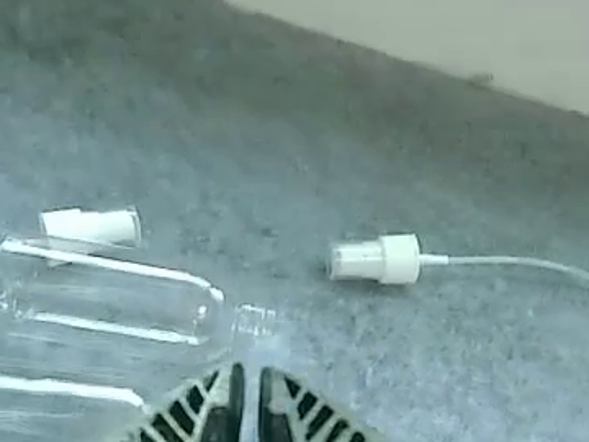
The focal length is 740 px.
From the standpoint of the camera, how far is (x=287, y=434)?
10.8cm

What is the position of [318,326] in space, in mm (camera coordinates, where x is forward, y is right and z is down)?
(323, 10, 47)

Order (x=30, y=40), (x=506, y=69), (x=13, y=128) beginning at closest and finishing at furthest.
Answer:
(x=13, y=128) < (x=30, y=40) < (x=506, y=69)

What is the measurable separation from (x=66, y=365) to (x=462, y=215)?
21.2 centimetres

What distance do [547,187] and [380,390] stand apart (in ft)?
0.575

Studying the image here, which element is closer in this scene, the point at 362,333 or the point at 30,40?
the point at 362,333

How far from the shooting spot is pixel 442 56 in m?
0.474

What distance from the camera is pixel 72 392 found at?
28.3 centimetres

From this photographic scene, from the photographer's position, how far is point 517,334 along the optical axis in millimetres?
338

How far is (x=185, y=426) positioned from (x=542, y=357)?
25.8cm

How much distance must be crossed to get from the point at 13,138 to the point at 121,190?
64 millimetres

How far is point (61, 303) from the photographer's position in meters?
0.310

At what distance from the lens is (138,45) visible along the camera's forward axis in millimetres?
446

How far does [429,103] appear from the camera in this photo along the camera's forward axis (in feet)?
1.476

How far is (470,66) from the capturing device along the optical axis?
18.61 inches

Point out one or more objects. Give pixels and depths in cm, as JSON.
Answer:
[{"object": "long tube", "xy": [504, 261], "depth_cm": 36.5}]

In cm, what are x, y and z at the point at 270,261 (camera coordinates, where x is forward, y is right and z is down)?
(34.5, -1.1, 1.9)

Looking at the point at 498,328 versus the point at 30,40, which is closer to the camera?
the point at 498,328
